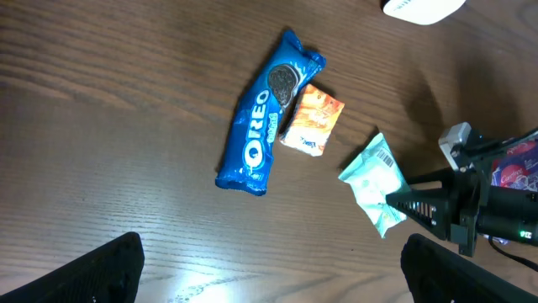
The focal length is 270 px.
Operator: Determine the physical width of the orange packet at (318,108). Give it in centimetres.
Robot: 5.0cm.
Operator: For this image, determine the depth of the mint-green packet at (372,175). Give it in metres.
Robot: 0.355m.
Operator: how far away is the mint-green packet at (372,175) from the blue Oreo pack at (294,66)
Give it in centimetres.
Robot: 17.2cm.
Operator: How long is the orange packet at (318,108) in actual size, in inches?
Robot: 2.8in.
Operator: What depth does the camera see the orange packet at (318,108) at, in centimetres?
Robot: 31.5cm.
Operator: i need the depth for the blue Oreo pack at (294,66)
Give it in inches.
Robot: 12.0in.
